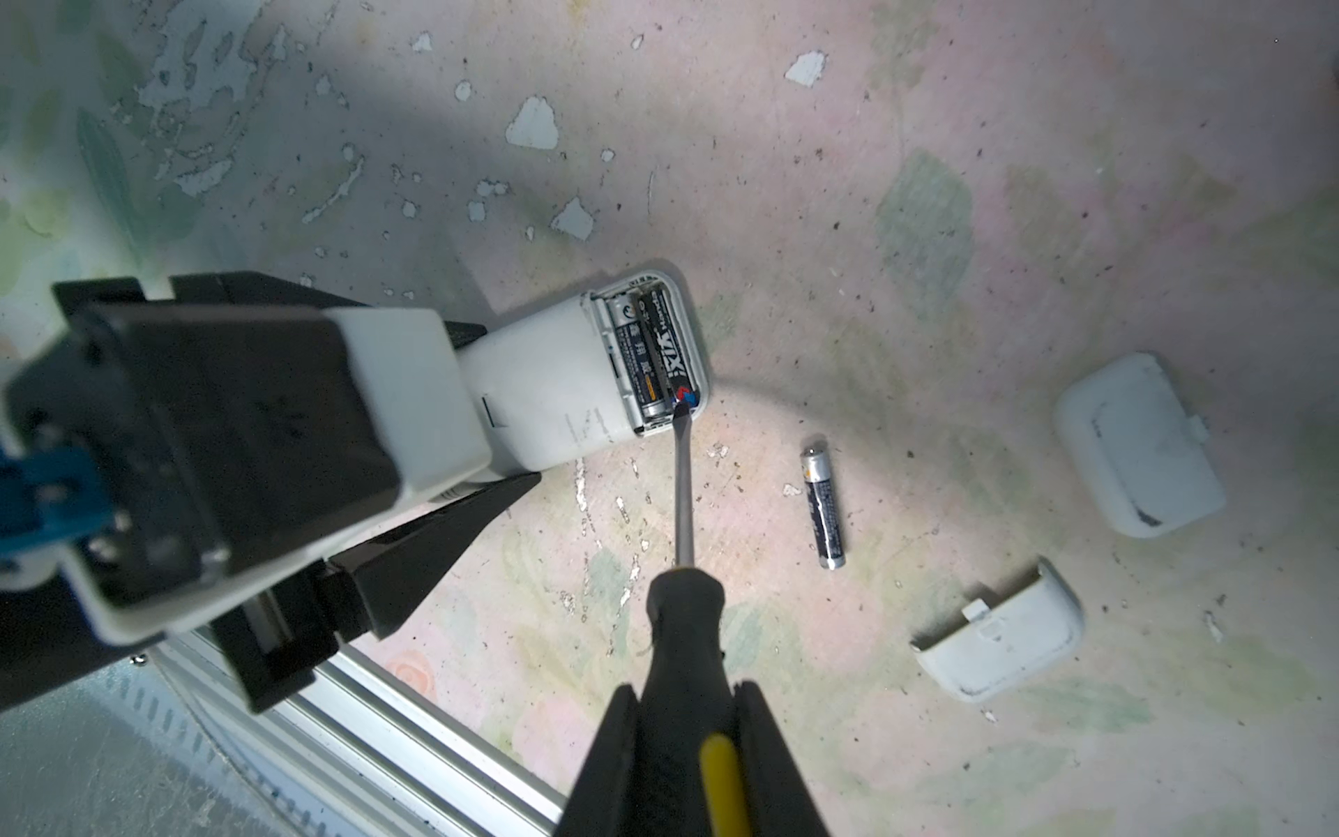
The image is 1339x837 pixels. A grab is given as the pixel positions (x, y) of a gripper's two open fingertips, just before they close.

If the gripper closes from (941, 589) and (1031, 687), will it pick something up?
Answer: Yes

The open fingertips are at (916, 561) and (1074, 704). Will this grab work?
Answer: Yes

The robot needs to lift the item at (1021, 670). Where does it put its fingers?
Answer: [[946, 575], [1041, 688]]

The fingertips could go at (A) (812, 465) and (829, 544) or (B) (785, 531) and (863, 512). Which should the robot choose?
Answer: B

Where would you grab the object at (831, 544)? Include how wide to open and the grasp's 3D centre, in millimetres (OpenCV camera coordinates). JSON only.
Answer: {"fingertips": [[780, 513], [865, 499]], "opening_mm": 32, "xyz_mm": [54, 24, 182]}

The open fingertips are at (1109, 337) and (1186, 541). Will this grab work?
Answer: Yes

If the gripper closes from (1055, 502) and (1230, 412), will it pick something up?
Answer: Yes

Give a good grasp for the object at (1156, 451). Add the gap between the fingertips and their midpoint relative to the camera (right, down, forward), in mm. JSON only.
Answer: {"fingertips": [[1047, 490], [1227, 401]], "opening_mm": 57, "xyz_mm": [152, 3, 158]}

